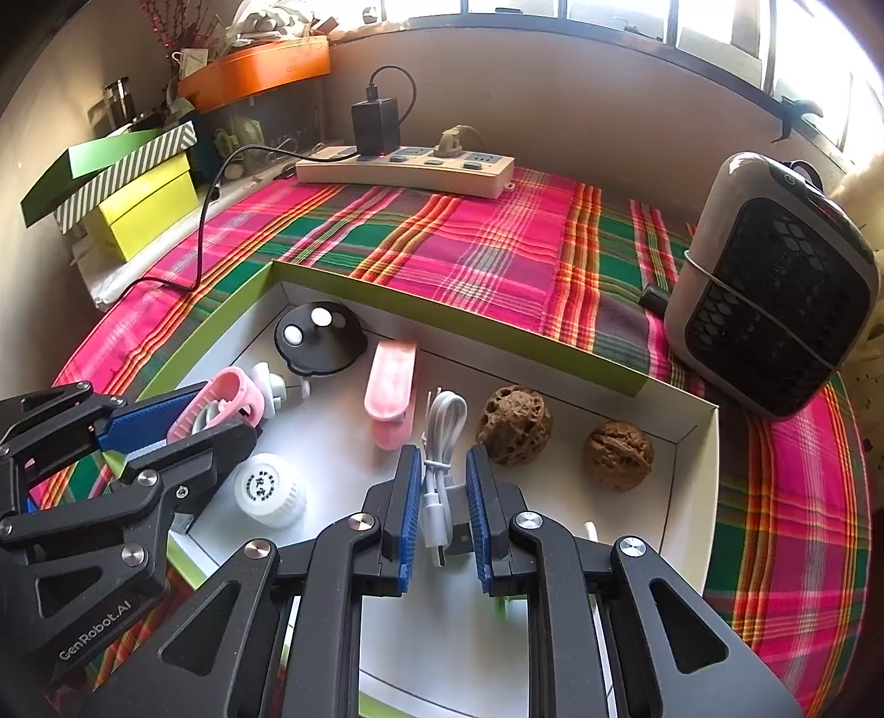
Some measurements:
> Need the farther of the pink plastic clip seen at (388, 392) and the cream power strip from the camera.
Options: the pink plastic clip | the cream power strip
the cream power strip
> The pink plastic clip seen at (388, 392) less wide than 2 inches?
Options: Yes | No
Yes
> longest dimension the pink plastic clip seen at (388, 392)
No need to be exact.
2 inches.
